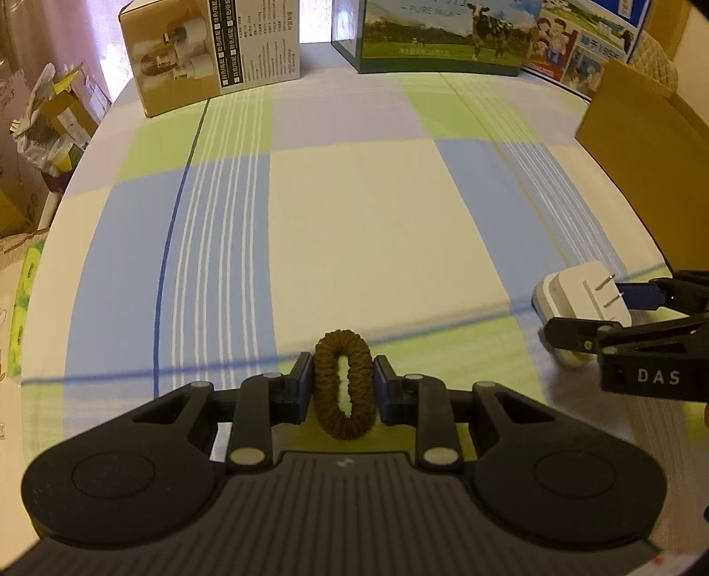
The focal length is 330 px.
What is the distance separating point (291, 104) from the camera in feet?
0.975

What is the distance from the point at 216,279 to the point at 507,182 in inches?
9.67

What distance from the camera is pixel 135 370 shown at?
160 mm

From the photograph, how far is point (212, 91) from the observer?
0.976 ft

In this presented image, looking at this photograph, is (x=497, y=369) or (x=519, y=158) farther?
(x=519, y=158)

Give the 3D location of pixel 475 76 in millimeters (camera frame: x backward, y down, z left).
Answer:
(-374, -290, -183)

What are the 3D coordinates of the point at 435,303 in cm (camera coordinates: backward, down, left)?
(-19.3, 1.3, -5.4)

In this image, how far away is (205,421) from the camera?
80mm

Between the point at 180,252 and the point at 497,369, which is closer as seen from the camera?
the point at 497,369

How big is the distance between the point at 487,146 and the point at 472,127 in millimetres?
33

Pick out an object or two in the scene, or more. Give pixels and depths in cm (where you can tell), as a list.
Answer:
- adapter [581,301]: 16.5 cm
- brown hair tie [343,383]
- brown-and-white carton [212,48]: 25.4 cm
- green milk box [443,35]: 31.4 cm
- checked tablecloth [354,221]: 22.2 cm

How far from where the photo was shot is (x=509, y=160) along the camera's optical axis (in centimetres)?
27.4

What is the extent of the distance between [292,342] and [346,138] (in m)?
0.186

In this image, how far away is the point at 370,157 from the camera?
25.8cm

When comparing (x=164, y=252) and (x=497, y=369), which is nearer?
(x=497, y=369)

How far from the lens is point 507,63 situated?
37.0 centimetres

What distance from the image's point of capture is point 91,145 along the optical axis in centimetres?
26.6

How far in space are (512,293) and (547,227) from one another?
0.272 feet
